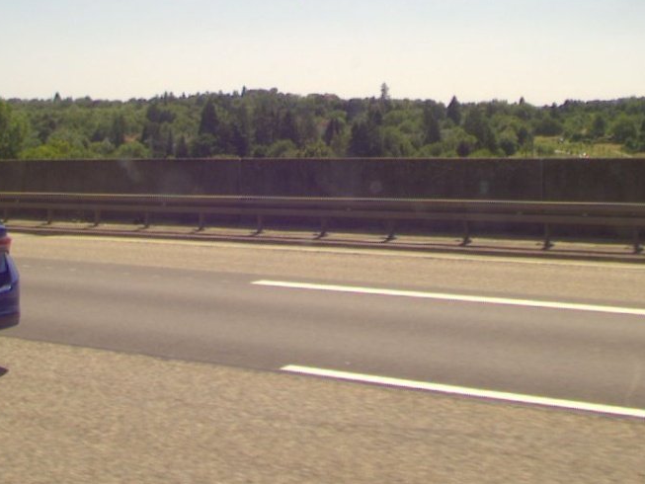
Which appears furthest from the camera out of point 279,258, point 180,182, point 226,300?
point 180,182

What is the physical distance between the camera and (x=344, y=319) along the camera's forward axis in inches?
364

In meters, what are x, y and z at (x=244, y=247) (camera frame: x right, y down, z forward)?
(-1.31, 0.07, 16.32)

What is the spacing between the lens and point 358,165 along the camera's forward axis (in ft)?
58.4

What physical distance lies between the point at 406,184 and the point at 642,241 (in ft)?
13.5

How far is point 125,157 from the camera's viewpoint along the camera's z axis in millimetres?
20592

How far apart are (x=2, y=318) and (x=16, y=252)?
480 millimetres

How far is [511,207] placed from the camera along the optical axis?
1526cm

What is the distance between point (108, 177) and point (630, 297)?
1287cm

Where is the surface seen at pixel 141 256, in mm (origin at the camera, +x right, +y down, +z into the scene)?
(-2793, 207, 14917)

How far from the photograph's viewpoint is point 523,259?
14519mm

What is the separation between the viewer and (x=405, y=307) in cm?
996

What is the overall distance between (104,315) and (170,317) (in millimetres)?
662

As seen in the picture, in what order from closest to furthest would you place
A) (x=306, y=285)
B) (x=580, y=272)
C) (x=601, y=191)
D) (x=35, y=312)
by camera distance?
(x=35, y=312) < (x=306, y=285) < (x=580, y=272) < (x=601, y=191)

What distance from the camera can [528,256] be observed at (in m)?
14.6

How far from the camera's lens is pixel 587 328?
8842 mm

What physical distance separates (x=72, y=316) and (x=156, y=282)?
8.14ft

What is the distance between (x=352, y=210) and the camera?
54.6 ft

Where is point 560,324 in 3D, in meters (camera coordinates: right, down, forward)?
(2.14, 0.70, 8.97)

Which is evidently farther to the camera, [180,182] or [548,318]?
[180,182]

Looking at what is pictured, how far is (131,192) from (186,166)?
154 centimetres

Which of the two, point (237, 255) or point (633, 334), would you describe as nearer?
point (633, 334)

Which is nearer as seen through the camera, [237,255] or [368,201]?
[237,255]
